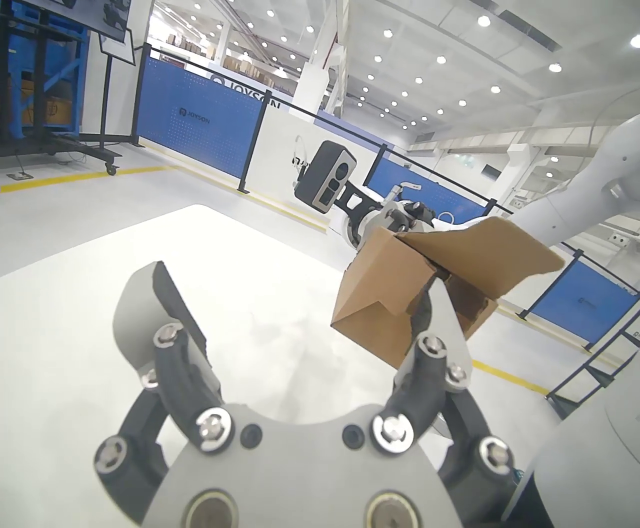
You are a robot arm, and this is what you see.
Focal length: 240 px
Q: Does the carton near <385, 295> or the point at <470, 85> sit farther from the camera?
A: point at <470, 85>
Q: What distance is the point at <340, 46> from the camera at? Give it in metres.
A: 4.19
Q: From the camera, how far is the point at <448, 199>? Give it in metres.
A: 2.84
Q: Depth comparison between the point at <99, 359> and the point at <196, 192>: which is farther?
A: point at <196, 192>
